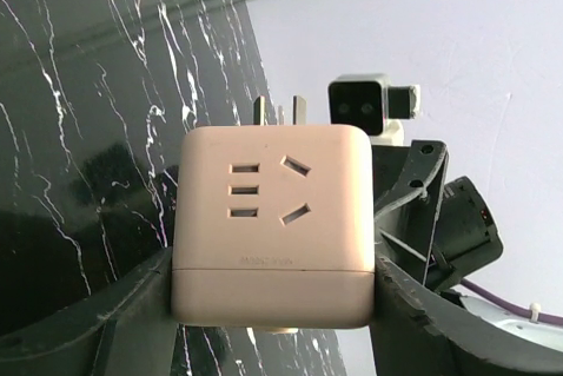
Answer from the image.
the white plug adapter located at x=275, y=213 grip opening: 0.055 metres
